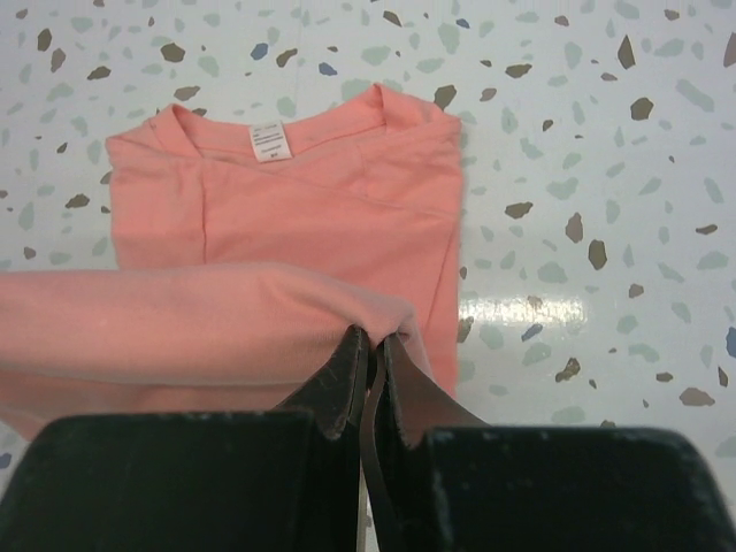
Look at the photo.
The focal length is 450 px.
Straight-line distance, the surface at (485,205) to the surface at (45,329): 26.1 centimetres.
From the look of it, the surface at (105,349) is 16.7 centimetres from the camera.
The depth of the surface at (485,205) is 31.7 centimetres.
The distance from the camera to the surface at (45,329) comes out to 17.3 centimetres.
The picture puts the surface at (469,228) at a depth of 31.6 centimetres.
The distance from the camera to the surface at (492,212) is 31.6 centimetres.
